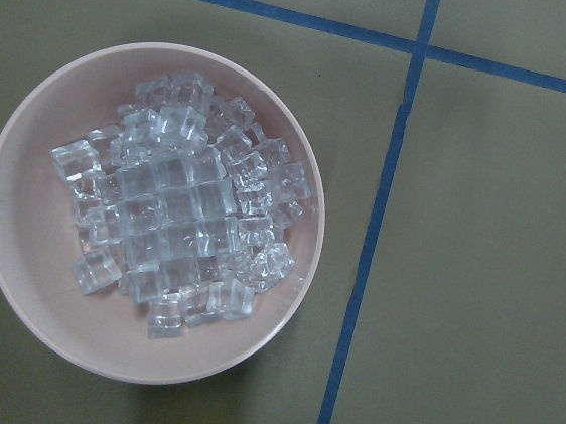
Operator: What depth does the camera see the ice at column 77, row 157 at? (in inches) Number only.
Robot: 12.5
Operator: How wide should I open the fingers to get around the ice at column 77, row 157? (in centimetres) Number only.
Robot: 2.8
